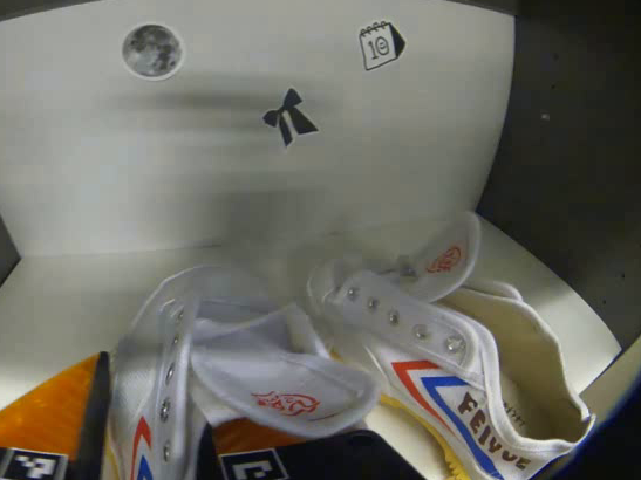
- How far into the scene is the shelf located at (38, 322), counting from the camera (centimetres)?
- 20.4 cm
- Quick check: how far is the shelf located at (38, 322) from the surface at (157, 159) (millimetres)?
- 166 mm
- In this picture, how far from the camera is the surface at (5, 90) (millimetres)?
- 164 mm
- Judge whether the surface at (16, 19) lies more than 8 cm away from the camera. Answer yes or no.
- yes
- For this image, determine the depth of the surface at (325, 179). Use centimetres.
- 31.9 cm
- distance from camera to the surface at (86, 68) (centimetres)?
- 18.1 cm
